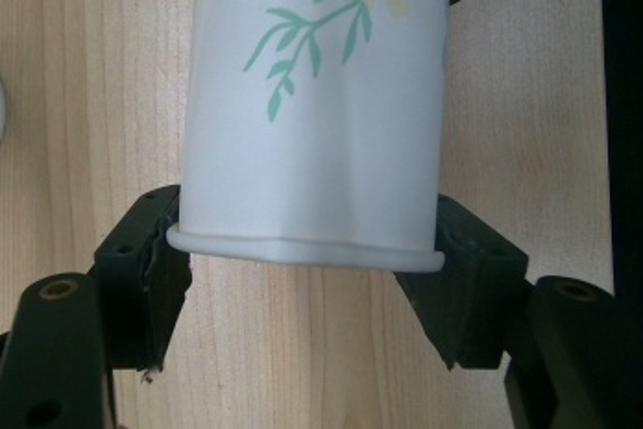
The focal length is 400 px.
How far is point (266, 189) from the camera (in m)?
0.07
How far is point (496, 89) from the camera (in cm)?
15.6
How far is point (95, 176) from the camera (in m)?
0.18
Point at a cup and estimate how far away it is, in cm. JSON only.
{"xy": [311, 139], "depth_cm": 6.9}
